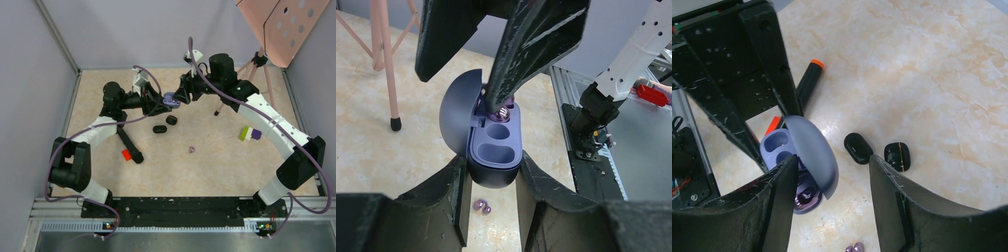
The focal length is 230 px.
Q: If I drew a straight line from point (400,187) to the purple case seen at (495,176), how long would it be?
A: 31.9 cm
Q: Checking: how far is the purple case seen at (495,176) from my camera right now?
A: 10.9 cm
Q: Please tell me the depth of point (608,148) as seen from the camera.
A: 62.5 cm
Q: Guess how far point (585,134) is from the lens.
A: 59.9 cm
